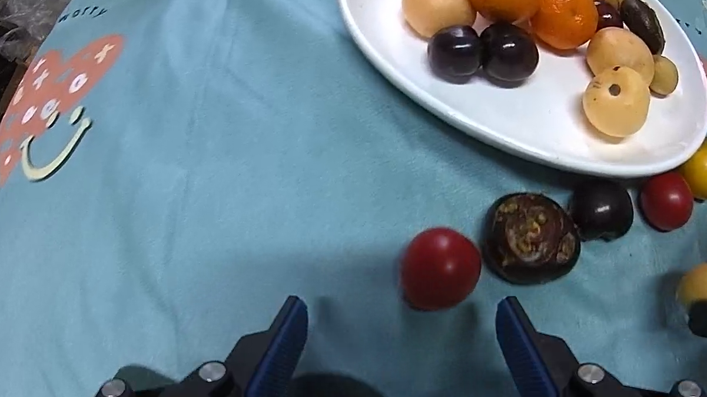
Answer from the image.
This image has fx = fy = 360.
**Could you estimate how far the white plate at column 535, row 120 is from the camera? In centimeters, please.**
17.5 cm

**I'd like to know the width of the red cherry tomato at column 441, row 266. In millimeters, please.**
30 mm

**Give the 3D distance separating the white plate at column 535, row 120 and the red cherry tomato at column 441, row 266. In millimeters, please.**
99 mm

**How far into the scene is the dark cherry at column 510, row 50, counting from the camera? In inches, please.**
6.4 in

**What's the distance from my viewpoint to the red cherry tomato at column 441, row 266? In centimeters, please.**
12.6 cm

